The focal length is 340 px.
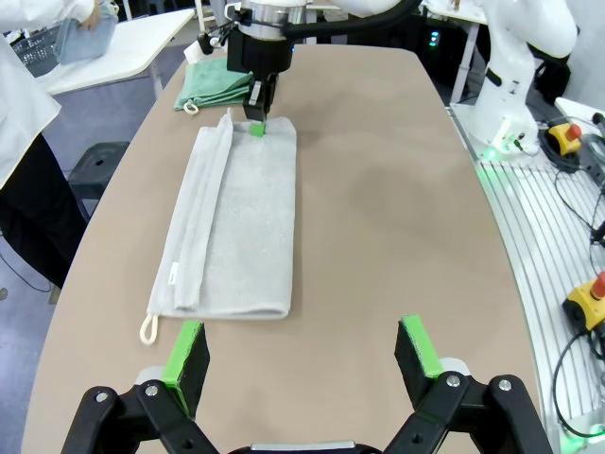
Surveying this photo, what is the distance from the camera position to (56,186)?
77.0cm

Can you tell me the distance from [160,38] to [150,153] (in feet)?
2.218

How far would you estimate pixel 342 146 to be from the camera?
534mm

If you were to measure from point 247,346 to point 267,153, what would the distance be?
0.304 meters

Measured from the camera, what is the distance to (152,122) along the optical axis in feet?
1.978

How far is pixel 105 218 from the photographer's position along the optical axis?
45.5cm

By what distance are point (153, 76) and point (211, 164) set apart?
721 mm

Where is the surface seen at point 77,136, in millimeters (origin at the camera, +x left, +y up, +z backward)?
(1694, 725, -2133)

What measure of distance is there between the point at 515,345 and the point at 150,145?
0.632 metres

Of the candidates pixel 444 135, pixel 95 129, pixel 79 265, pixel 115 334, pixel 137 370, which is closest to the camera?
pixel 137 370

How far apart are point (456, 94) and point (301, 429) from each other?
2.150 m

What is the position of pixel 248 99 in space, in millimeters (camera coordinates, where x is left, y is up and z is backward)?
(75, 186, -453)

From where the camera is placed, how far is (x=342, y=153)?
0.524 meters

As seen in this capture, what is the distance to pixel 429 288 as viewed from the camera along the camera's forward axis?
0.381 meters

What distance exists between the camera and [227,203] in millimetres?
464

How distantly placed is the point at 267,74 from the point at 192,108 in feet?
0.821

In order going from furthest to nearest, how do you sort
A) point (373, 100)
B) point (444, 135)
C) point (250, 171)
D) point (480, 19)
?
1. point (480, 19)
2. point (373, 100)
3. point (444, 135)
4. point (250, 171)

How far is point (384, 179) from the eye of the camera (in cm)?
48.9

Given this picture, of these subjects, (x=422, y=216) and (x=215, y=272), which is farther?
(x=422, y=216)

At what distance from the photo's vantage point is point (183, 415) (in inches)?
3.06

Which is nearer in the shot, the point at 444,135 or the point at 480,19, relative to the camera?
the point at 444,135

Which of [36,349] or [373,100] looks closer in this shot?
[373,100]

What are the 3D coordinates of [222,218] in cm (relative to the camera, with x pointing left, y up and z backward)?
(10.5, 2.0, -44.9)
